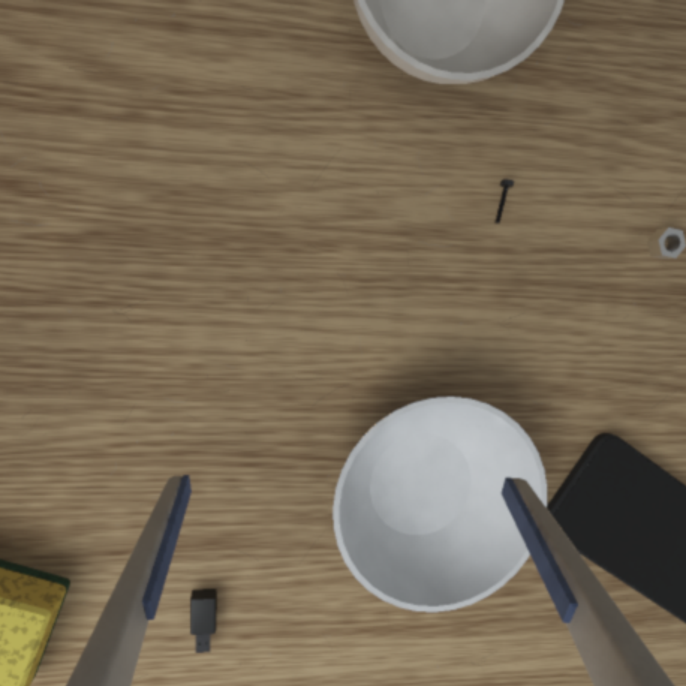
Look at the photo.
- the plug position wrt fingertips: 6.8cm to the left; 17.1cm down; 7.6cm forward
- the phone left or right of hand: right
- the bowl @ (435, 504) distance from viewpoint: 28.6cm
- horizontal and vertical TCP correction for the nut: 20.7cm to the right; 0.7cm up
